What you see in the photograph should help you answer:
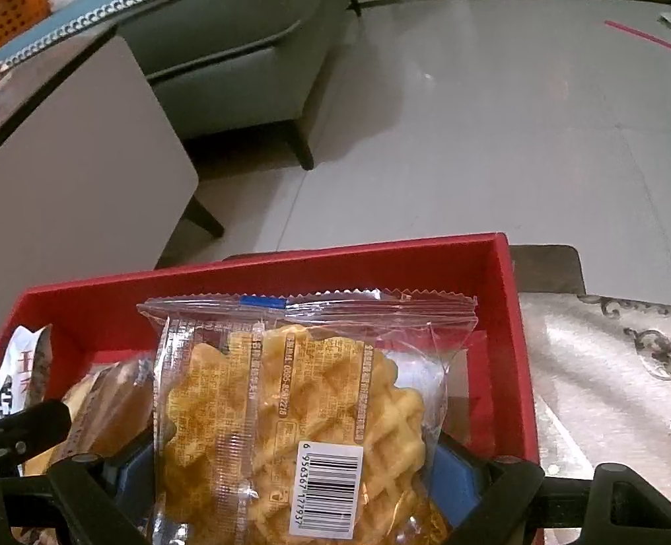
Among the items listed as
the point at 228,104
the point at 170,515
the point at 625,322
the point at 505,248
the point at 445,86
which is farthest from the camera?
the point at 445,86

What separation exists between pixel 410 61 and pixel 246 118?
1.761 ft

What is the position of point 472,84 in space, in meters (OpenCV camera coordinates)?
(0.291, -0.398, 0.963)

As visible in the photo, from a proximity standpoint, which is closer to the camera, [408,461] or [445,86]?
[408,461]

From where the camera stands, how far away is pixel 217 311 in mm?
129

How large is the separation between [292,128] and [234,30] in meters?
0.213

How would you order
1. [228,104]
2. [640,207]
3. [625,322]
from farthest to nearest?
[228,104] → [640,207] → [625,322]

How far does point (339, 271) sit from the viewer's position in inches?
8.99

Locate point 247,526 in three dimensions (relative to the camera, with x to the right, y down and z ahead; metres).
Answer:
(-0.021, 0.061, 0.107)

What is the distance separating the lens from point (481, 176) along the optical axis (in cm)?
75.7

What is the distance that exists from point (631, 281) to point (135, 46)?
2.537 feet

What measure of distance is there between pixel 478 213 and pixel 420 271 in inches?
20.40

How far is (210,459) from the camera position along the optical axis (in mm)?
112

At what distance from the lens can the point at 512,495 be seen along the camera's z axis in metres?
0.077

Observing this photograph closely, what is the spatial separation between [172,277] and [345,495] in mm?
165

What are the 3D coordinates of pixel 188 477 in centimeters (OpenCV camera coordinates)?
(-3.6, 5.0, 11.0)

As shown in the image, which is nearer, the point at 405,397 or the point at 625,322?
the point at 405,397

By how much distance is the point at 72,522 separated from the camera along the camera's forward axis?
6.2cm

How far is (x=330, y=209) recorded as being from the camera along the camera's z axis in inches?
31.01

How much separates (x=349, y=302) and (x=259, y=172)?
2.644 ft

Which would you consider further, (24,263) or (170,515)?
(24,263)

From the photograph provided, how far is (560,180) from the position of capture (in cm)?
71.4

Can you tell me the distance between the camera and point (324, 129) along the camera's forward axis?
0.960 m
